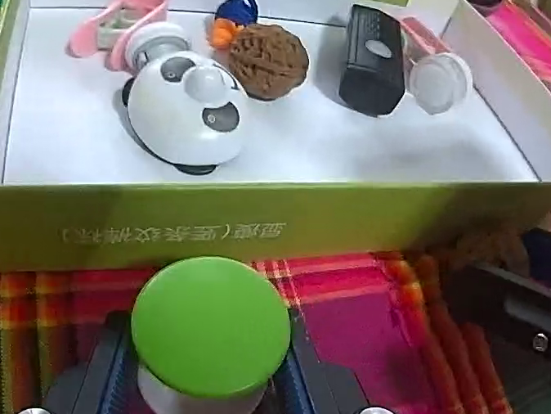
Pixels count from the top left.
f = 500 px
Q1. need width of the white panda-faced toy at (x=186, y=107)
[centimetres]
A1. 3.8cm.

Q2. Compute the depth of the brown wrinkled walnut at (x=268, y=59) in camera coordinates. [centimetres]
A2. 18.6cm.

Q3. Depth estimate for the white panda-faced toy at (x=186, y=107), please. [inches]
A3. 6.4in.

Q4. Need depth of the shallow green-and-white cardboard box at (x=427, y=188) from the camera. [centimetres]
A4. 13.5cm.

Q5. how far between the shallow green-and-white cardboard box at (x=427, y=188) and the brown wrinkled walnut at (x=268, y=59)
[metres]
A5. 0.082m.

